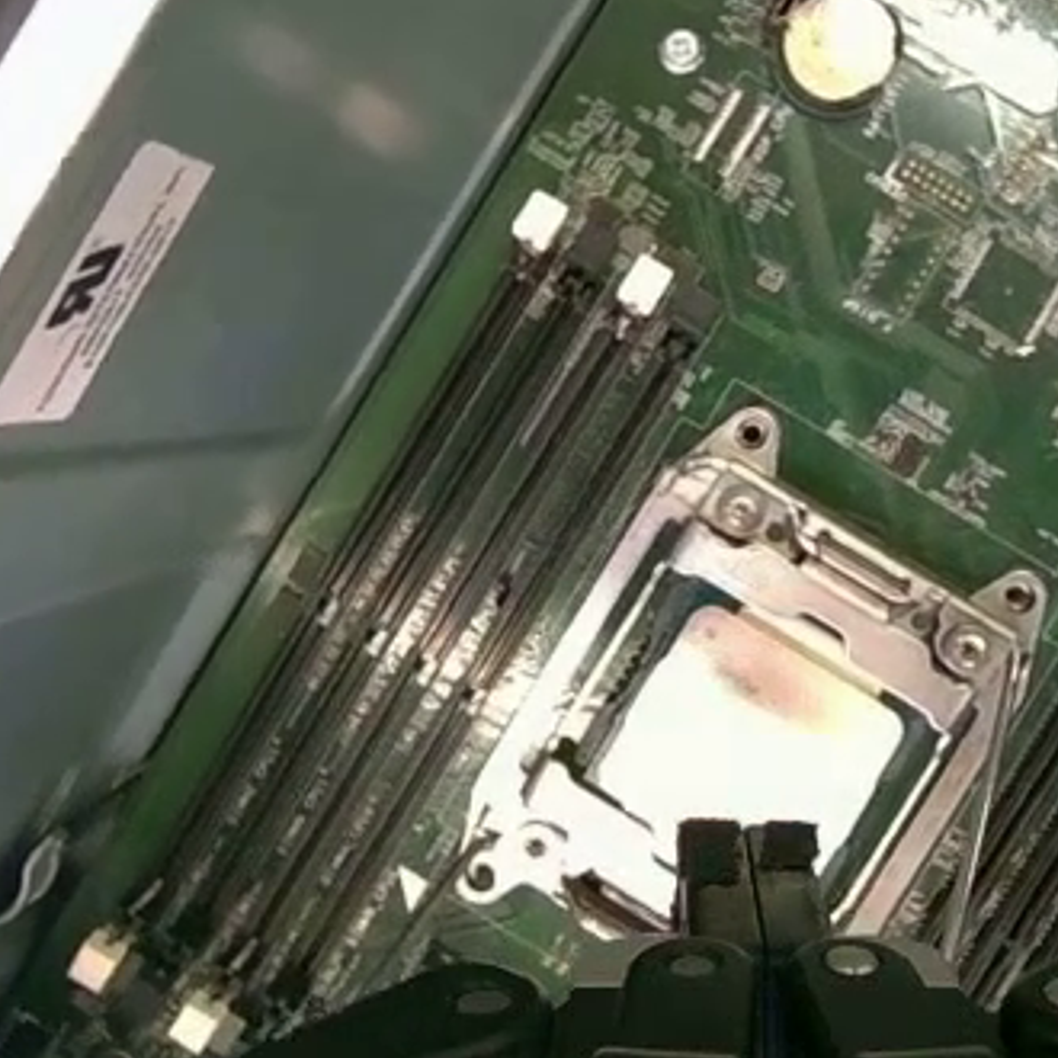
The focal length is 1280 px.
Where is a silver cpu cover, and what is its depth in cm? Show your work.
Location: (751, 665)
Endpoints: (569, 628), (941, 842)
Size in pixels = √((941 - 569)² + (842 - 628)²) = 429 px
Real size ≈ 7.6 cm
Distance from the camera = focal length · real size / size in pixels = 1280 · 7.6 / 429 = 22.7 cm
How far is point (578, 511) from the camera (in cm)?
22.6
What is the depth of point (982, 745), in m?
0.23
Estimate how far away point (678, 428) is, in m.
0.23
